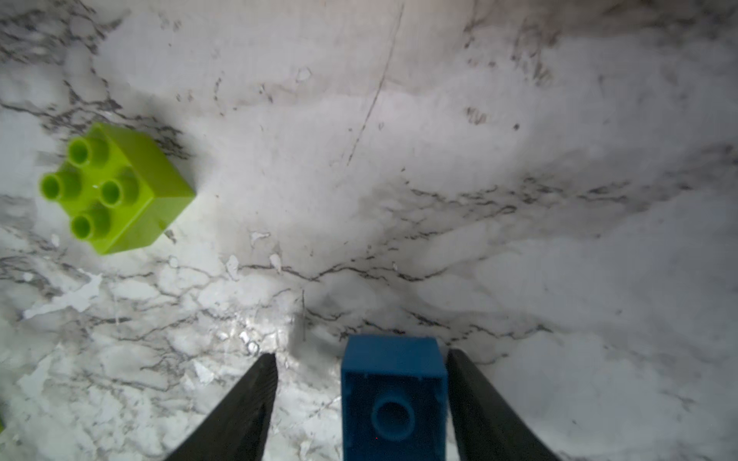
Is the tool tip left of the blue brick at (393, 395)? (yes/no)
yes
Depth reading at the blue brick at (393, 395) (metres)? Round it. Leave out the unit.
0.08
